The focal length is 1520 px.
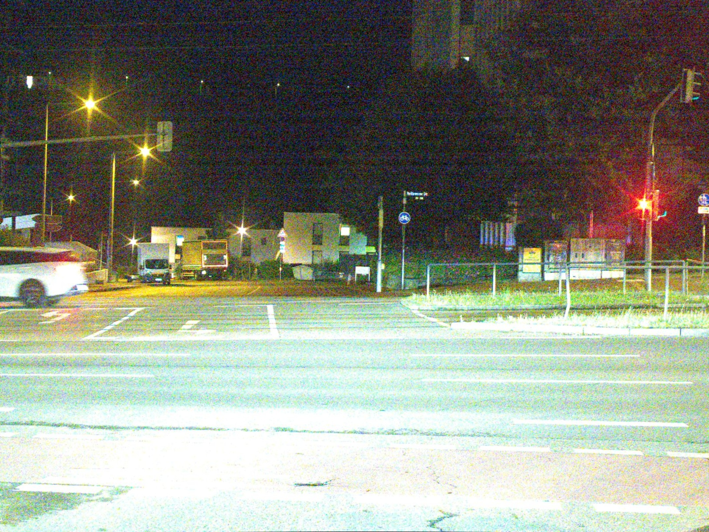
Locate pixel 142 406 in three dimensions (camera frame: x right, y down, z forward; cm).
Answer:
(-198, 130, 1422)

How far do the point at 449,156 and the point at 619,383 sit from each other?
1622 inches

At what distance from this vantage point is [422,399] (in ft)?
50.4

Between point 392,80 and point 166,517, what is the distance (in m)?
52.4

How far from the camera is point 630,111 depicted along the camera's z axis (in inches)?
2000

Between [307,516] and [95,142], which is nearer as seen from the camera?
[307,516]

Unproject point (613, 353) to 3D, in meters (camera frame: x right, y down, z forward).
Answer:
(3.50, 1.18, 20.58)

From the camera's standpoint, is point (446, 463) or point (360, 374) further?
point (360, 374)

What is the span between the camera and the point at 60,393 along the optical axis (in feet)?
50.0

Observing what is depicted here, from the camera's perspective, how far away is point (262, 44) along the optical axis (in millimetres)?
31125

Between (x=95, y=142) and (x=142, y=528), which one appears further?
(x=95, y=142)

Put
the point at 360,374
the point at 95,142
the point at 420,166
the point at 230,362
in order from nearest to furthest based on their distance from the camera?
the point at 360,374
the point at 230,362
the point at 95,142
the point at 420,166

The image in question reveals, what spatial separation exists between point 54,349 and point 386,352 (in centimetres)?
478

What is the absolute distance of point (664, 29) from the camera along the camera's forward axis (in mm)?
55741

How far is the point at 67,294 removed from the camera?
37.3 metres

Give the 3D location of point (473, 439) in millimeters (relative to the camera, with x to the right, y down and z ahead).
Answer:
(983, 1422, 12557)

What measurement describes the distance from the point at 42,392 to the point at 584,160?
1592 inches

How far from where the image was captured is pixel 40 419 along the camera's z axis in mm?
13170

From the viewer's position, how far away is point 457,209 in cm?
5921

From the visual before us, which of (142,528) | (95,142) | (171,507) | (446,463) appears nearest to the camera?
(142,528)

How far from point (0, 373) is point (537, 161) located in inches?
1862

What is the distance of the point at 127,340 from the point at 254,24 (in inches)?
275

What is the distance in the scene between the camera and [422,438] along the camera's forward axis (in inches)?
494
